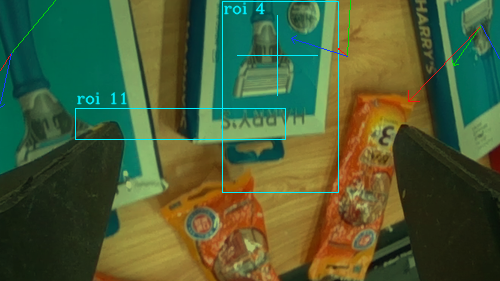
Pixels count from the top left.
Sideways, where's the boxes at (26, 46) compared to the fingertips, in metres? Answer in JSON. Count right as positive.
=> {"right_m": -0.133}
